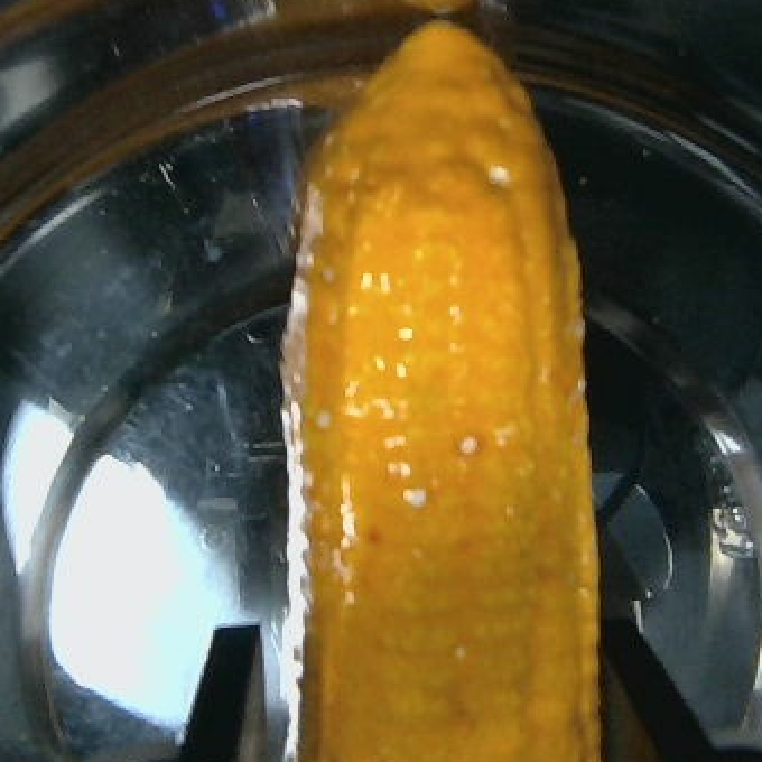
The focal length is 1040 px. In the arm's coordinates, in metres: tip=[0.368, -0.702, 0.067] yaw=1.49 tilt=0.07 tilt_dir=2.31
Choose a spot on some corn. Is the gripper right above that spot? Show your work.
Corn: pixel (442, 518)
Where the gripper would land: (424, 689)
Offset right in the image ≈ -0.001 m
Offset up in the image ≈ 0.032 m
Image right, in the arm's axes = (cos(yaw), sin(yaw)) = (cos(1.49), sin(1.49)) = (0.081, 0.997)
Image up, in the arm's axes = (-sin(yaw), cos(yaw)) = (-0.997, 0.081)
Move = offset right × image right + offset up × image up = -0.001 × (0.081, 0.997) + 0.032 × (-0.997, 0.081) = (-0.032, 0.002) m
Goal = tip + move = (0.368, -0.702) + (-0.032, 0.002) = (0.336, -0.700) m
Length of the move = √((-0.032)² + 0.002²) = 0.032 m
Lined up (within 0.02 m)? 0.032 ≥ 0.02, so no
